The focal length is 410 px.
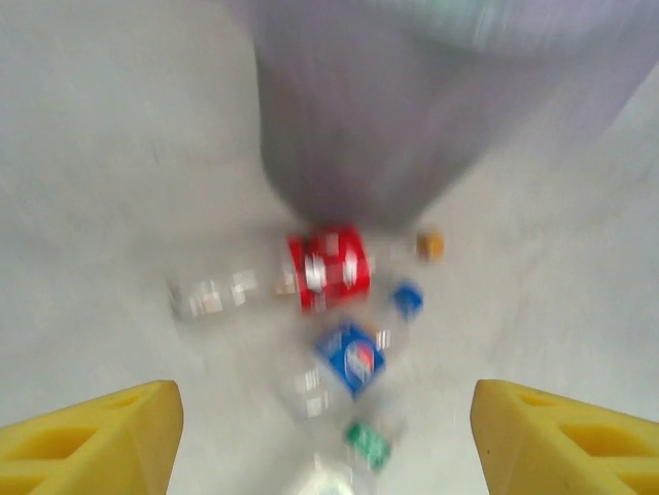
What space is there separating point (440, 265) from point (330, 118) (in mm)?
242

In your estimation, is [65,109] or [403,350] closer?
[403,350]

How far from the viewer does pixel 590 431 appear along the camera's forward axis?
2.75 inches

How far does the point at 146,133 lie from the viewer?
0.439 metres

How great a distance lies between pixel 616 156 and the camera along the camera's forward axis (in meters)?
0.544

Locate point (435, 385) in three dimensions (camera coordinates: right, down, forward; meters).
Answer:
(0.108, 0.132, 0.390)

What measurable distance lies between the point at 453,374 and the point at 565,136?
1.213 ft

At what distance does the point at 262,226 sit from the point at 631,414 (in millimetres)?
427

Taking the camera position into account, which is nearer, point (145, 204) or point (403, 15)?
point (403, 15)

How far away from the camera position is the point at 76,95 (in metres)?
0.443

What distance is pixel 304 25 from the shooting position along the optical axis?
20.1 centimetres

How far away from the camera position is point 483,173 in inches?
19.46

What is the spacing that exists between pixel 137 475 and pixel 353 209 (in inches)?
12.19

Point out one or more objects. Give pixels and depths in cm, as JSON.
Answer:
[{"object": "red-labelled bottle", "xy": [327, 270], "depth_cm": 34.2}, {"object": "blue-labelled bottle", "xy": [350, 358], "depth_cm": 32.7}]

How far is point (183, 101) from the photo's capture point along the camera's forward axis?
1.515 feet

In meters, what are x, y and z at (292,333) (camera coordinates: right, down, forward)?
(-0.029, 0.081, 0.386)

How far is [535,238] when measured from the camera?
472mm

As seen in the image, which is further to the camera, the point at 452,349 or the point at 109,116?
the point at 109,116
